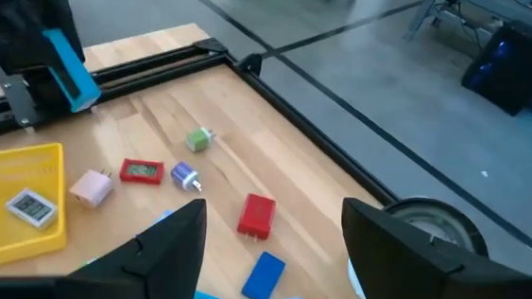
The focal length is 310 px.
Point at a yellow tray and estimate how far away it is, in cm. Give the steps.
Pixel: (5, 197)
Edges: (6, 149), (8, 262)
Size in the image = √((8 - 6)² + (262 - 149)²) = 113 px
True size ≈ 15.2 cm
Distance from the camera = focal length · true size / size in the image = 310 · 15.2 / 113 = 41.7 cm
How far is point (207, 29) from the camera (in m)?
2.484
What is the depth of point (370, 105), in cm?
212.1
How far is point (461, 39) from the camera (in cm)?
286.5
